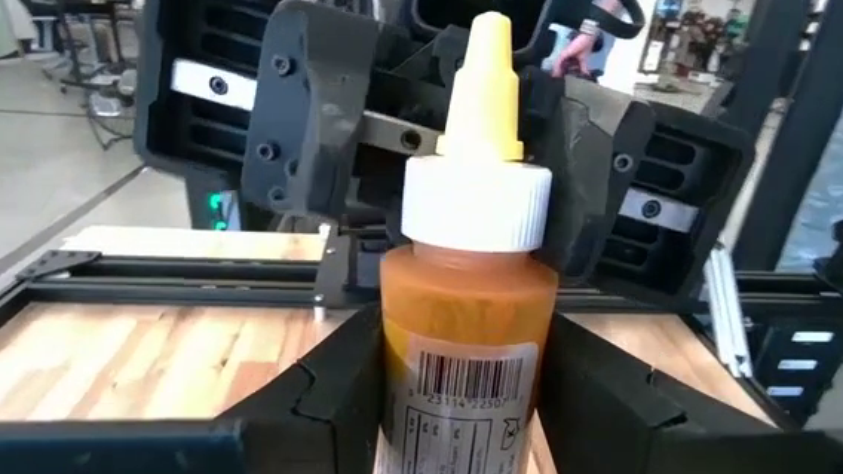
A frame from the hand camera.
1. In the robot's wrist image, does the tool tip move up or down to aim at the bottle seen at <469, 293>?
up
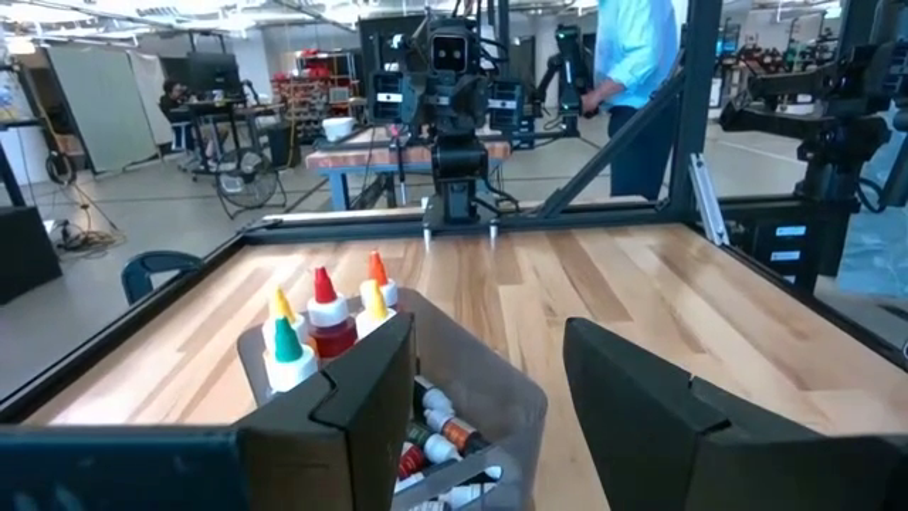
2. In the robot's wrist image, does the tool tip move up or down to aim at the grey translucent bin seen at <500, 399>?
down
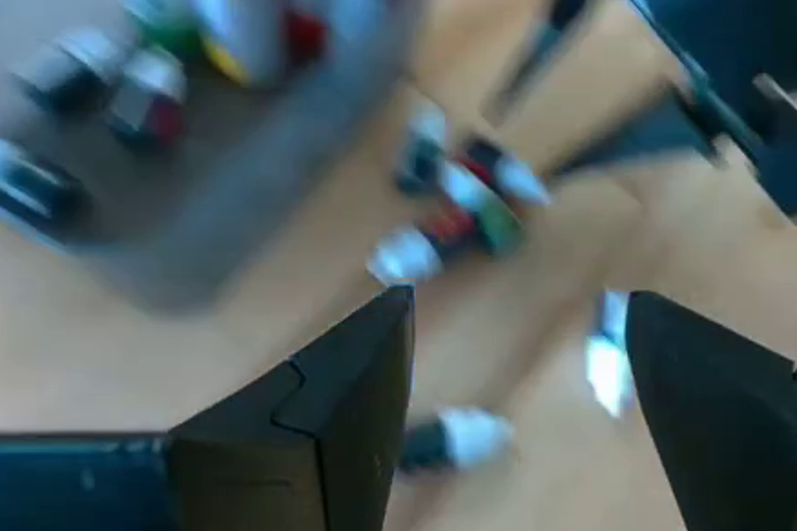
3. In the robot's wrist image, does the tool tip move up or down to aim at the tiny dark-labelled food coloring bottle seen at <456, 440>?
down
